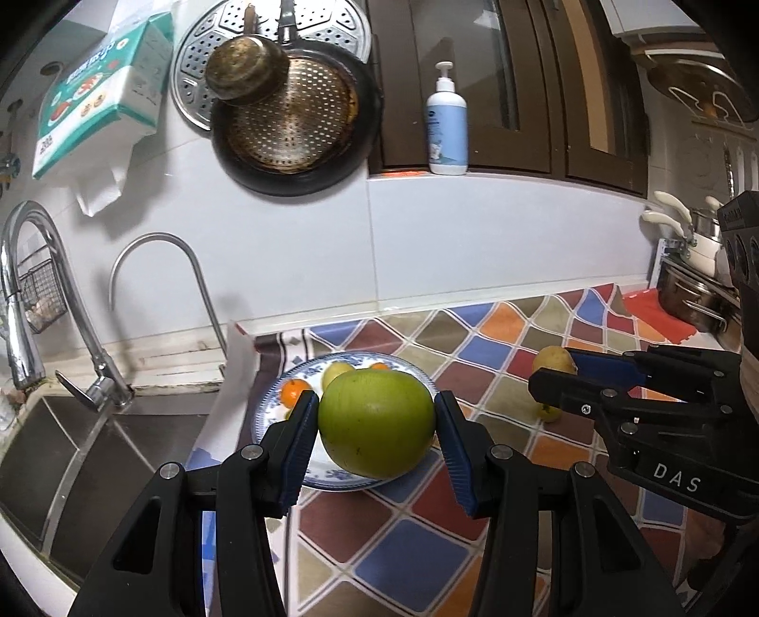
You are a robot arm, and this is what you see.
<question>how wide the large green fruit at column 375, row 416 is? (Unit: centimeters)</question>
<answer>4.7 centimeters.</answer>
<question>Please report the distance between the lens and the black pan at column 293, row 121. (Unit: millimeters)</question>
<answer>277 millimeters.</answer>
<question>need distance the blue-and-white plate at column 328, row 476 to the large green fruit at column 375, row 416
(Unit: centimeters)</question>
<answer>18.9 centimeters.</answer>
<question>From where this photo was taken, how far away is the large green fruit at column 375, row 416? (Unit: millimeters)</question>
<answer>102 millimeters.</answer>
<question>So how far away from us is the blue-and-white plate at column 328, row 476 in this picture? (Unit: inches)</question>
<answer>9.7 inches.</answer>
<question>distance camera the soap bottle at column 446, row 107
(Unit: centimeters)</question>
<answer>32.7 centimeters.</answer>
